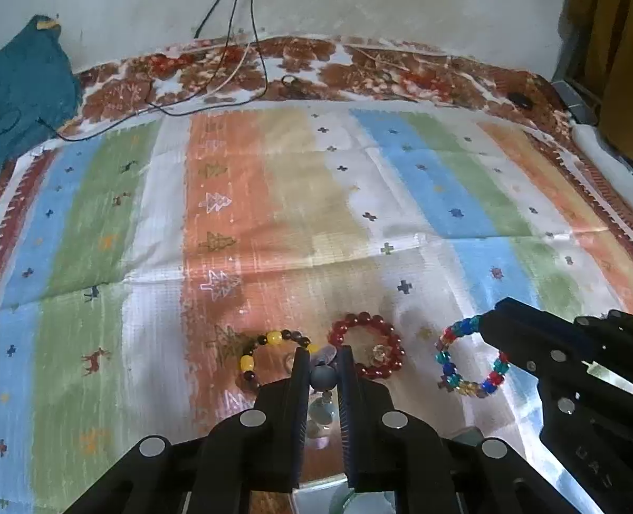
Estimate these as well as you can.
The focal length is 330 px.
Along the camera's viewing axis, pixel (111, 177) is 42.4 centimetres out.
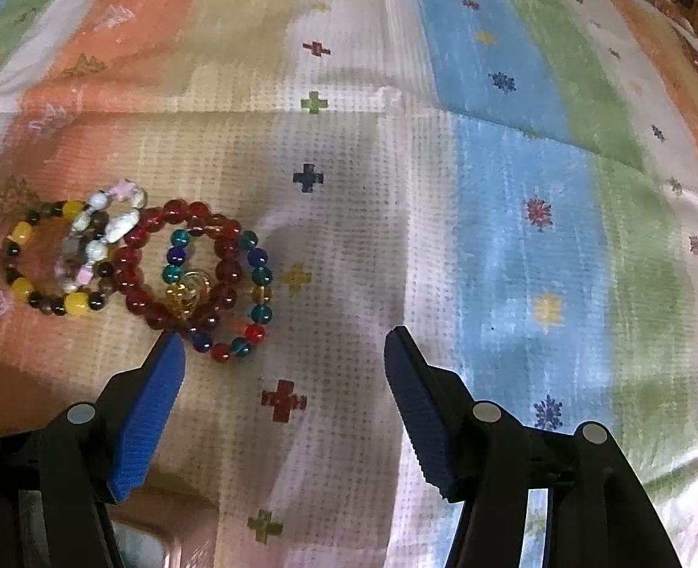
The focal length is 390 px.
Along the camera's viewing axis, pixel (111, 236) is 17.1 centimetres out.
